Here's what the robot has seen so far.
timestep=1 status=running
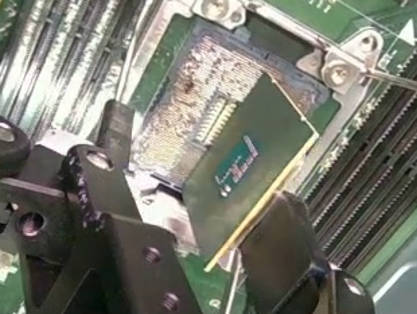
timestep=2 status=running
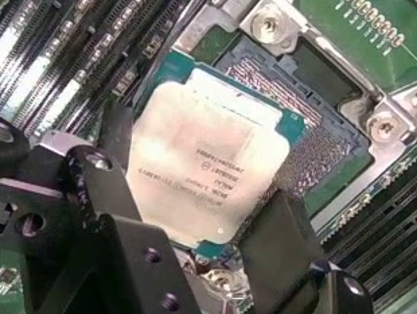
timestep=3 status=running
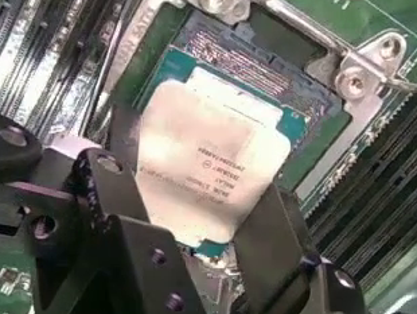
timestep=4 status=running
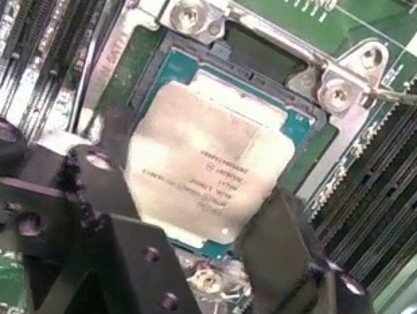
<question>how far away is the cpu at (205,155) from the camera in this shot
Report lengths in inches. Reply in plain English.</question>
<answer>From where the picture was taken, the cpu at (205,155) is about 5.9 inches away.</answer>
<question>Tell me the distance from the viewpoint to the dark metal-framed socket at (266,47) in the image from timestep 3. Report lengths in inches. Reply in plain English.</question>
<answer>The z-distance from the camera to the dark metal-framed socket at (266,47) in the image from timestep 3 is 5.9 inches.</answer>
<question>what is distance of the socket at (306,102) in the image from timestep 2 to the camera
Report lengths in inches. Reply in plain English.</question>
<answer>Relative to the camera, the socket at (306,102) in the image from timestep 2 sits at a depth of 6.1 inches.</answer>
